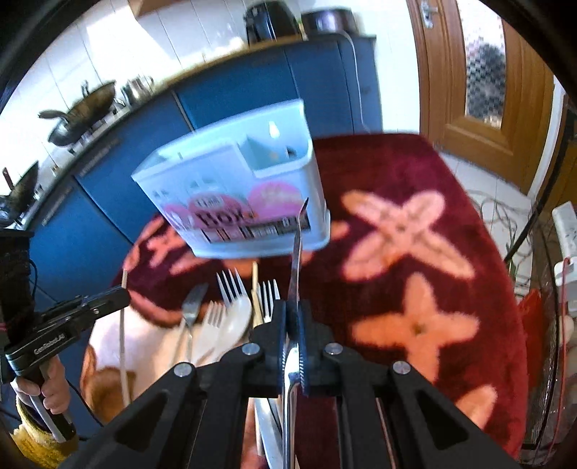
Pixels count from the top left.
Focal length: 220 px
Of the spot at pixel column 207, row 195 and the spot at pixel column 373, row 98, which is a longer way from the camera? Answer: The spot at pixel column 373, row 98, I'd say.
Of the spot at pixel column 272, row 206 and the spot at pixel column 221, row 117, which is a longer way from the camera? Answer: The spot at pixel column 221, row 117, I'd say.
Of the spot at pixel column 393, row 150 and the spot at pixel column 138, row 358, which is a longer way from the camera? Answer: The spot at pixel column 393, row 150, I'd say.
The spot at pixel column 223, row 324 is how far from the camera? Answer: Looks like 19.6 cm.
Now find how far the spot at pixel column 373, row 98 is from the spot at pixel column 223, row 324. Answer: Looks like 152.6 cm.
